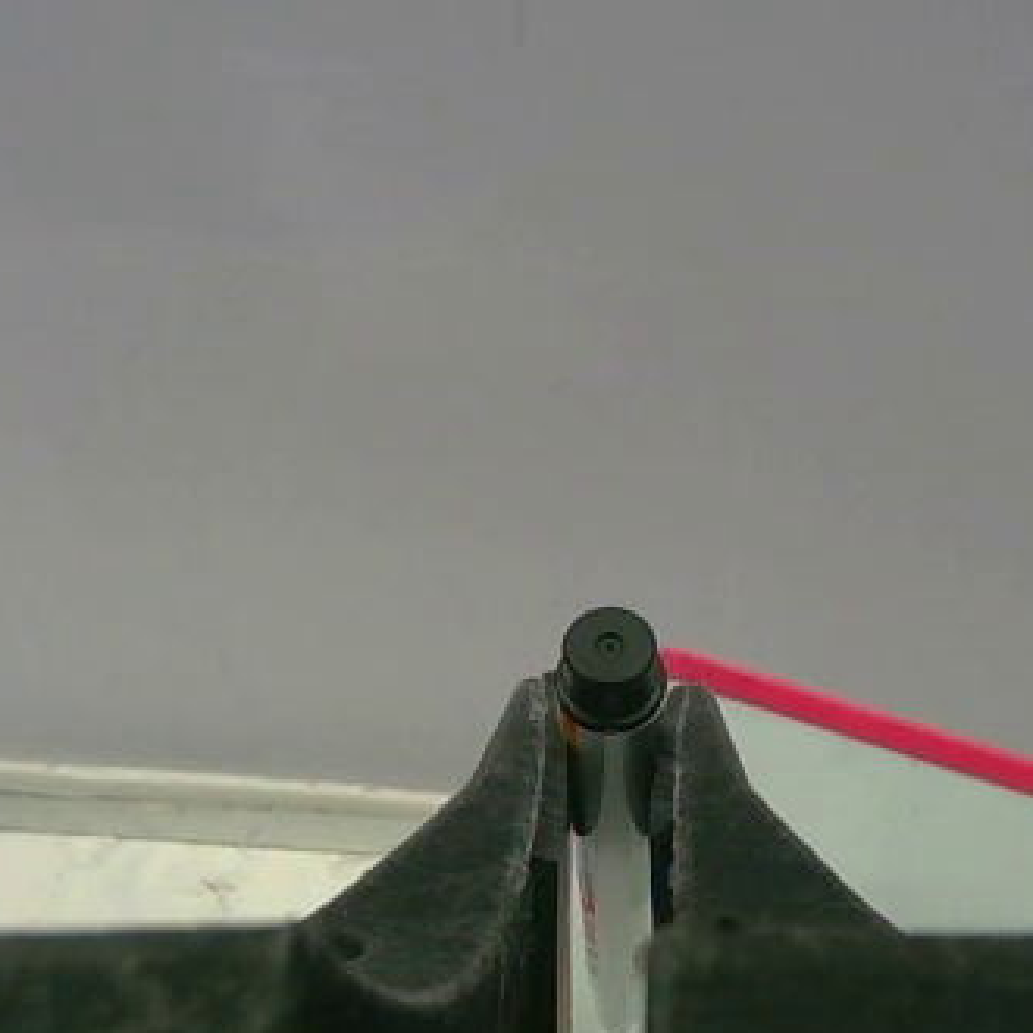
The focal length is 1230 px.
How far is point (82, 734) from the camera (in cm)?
54.5
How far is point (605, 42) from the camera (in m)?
0.376
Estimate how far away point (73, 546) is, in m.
0.490
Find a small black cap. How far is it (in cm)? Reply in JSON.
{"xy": [615, 674], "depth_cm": 11.4}
